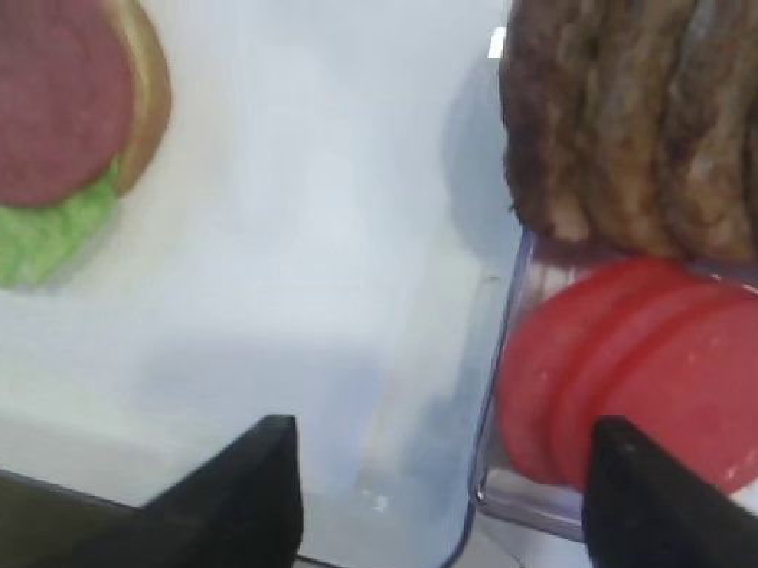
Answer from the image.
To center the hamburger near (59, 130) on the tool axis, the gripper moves 0.136 m left and 0.039 m up.
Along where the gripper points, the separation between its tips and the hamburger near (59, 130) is 0.158 m.
